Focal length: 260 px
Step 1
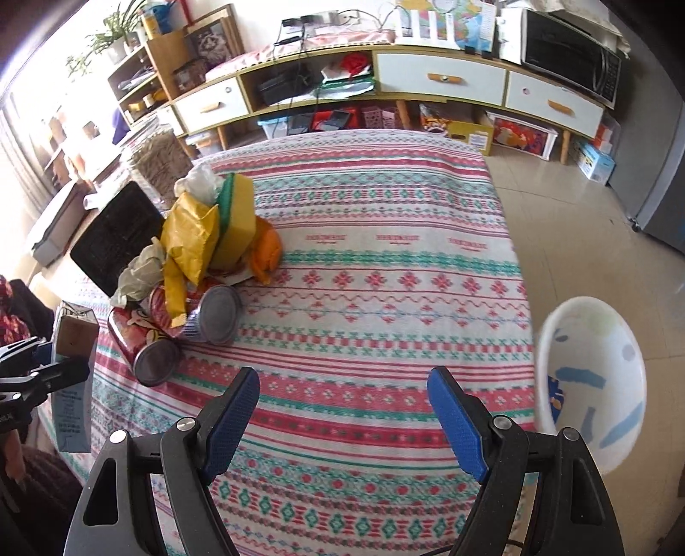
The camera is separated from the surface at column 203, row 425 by 7 cm.
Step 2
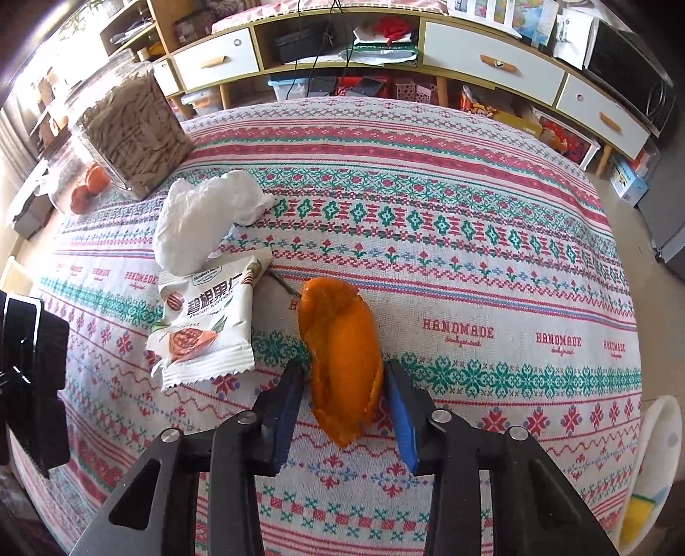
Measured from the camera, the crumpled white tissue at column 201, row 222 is 13 cm away.
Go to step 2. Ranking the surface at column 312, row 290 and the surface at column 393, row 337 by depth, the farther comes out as the surface at column 393, row 337.
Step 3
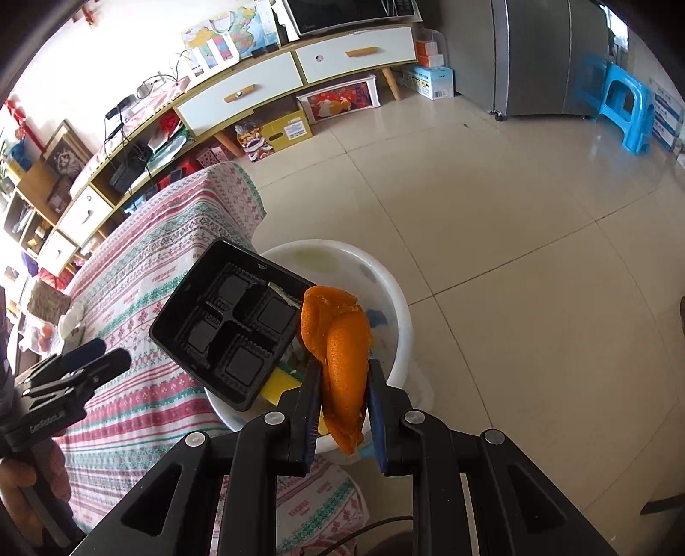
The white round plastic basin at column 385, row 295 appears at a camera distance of 22 cm.
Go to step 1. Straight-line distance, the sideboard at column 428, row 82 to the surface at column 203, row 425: 108 cm.
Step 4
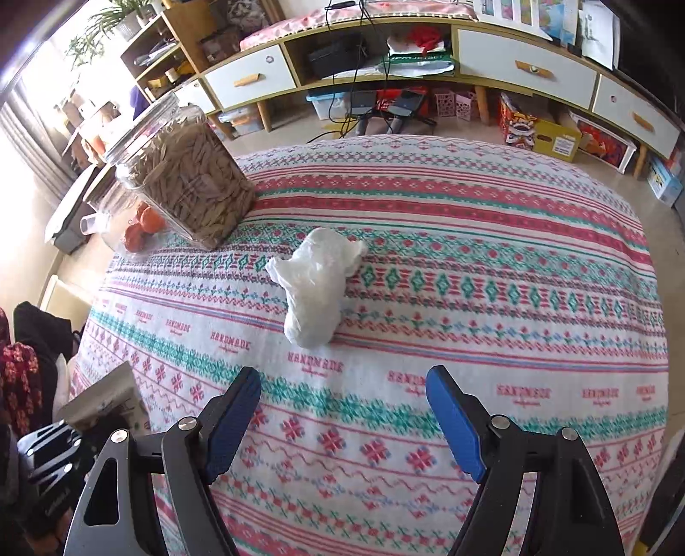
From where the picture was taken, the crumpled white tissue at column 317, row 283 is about 16 cm away.
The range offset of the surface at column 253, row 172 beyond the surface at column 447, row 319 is 11 cm.
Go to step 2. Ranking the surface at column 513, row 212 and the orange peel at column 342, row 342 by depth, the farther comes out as the surface at column 513, row 212.
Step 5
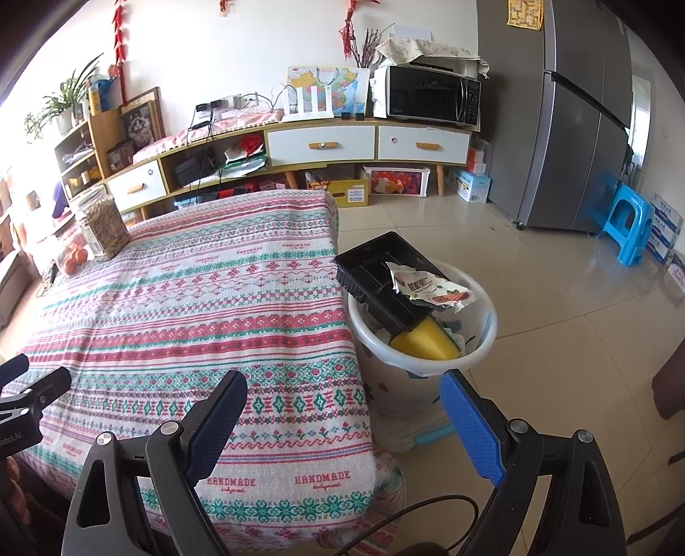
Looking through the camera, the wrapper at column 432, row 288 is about 30 cm away.
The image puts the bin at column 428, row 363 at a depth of 24 cm.
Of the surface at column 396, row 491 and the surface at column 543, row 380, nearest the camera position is the surface at column 396, row 491.
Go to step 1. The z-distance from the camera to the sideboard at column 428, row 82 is 67 cm.
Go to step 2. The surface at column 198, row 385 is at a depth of 13 cm.
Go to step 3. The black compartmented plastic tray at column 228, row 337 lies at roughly 19 cm from the camera.
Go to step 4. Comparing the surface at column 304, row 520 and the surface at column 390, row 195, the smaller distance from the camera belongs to the surface at column 304, row 520.
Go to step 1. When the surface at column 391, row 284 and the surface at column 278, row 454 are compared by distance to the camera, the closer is the surface at column 278, row 454.
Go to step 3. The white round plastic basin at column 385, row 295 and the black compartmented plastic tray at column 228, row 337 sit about 13 cm from each other.
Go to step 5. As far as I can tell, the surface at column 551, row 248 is 96 cm from the camera.
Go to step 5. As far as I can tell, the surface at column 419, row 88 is 82 cm from the camera.
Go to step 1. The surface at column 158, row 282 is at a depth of 20 cm.
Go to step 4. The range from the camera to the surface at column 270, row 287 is 20 cm.
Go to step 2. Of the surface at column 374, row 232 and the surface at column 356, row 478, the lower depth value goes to the surface at column 356, row 478.
